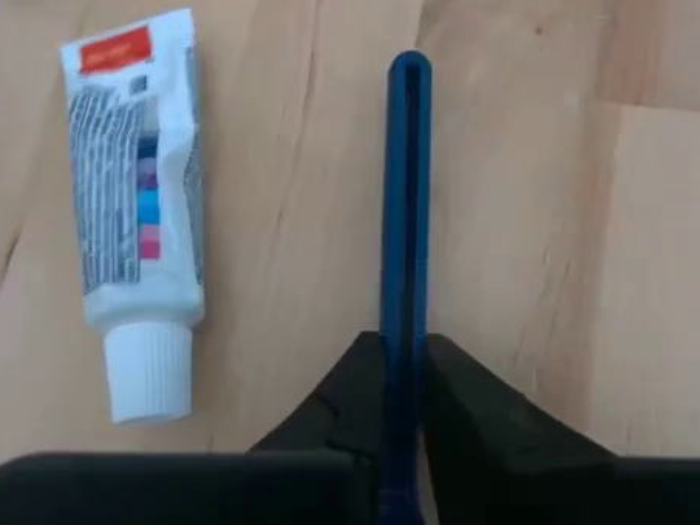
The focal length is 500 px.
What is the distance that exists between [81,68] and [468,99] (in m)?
0.087

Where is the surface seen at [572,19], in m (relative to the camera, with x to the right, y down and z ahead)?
(0.053, -0.058, 0.118)

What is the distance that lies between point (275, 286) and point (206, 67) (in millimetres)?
59

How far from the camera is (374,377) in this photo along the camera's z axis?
81mm

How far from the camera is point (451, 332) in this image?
0.105 m

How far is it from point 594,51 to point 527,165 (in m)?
0.033

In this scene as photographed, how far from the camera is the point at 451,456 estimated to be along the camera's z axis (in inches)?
3.12

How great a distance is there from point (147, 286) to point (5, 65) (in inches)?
3.33

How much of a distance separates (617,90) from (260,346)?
9.9 cm

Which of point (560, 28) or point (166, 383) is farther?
point (560, 28)

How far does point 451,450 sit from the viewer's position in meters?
0.079

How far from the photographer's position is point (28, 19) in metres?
0.136

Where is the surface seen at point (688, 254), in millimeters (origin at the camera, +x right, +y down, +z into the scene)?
(72, -2, 104)

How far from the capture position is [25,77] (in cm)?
13.1

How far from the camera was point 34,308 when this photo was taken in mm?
117

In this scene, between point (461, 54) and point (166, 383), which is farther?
point (461, 54)

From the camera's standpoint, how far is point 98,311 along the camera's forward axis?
9.5 cm

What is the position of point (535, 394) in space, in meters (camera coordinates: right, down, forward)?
(0.038, 0.027, 0.101)

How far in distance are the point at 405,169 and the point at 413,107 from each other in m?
0.014

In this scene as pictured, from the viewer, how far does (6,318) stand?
117 mm
